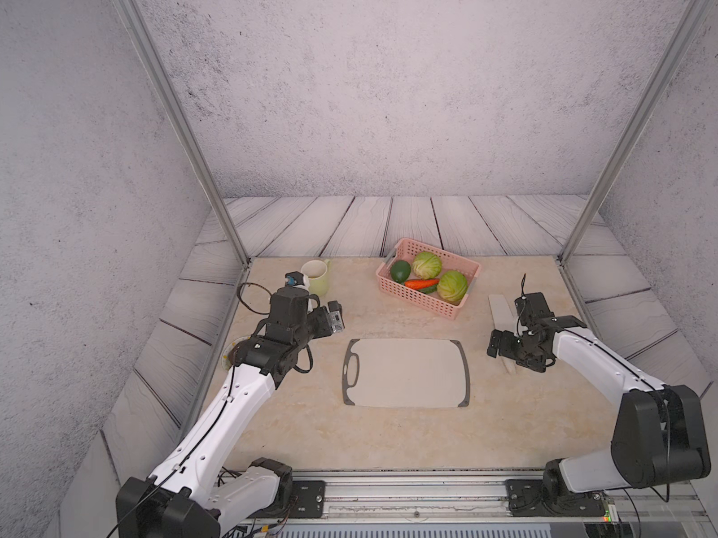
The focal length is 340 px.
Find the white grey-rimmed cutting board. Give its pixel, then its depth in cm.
(431, 372), 94.7 cm
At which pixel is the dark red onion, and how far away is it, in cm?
(232, 354), 91.9 cm
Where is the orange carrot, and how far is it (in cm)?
(413, 284), 112.8 cm
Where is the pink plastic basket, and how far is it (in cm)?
(404, 249), 121.6 cm
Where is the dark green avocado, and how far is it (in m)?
(400, 271), 1.149 m
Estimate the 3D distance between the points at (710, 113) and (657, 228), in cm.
26.1
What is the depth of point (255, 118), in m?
0.90
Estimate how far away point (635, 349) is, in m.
0.93
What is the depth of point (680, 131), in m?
0.78
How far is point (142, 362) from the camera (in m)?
0.75
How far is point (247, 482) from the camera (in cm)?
57.6
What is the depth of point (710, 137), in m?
0.71
